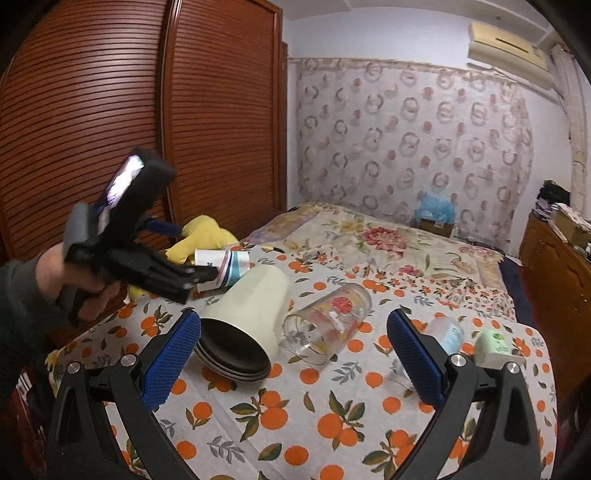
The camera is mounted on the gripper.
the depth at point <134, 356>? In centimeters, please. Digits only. 6.3
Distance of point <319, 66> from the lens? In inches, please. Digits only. 65.4
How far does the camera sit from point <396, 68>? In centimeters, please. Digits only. 134.9
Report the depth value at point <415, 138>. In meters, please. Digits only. 1.574
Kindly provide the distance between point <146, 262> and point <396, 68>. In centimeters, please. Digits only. 221.8
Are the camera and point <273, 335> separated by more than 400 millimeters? No
